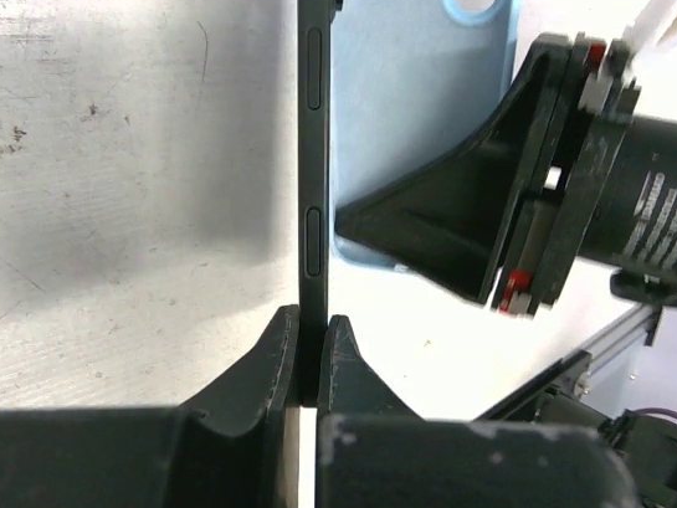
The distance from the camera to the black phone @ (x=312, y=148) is 114 mm.
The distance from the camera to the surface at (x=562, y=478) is 31 mm.
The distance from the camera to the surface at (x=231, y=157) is 196 mm.
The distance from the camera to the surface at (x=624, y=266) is 173 mm.
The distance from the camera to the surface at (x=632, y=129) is 157 mm.
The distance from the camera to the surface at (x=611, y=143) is 146 mm.
